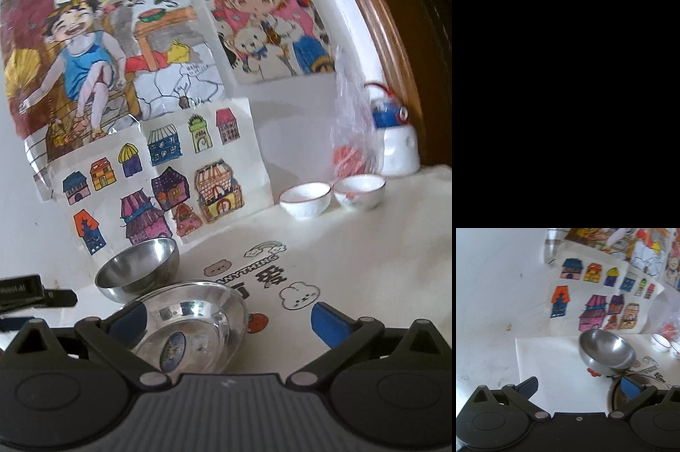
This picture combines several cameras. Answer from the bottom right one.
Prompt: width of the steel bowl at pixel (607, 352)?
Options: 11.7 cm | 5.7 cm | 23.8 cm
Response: 11.7 cm

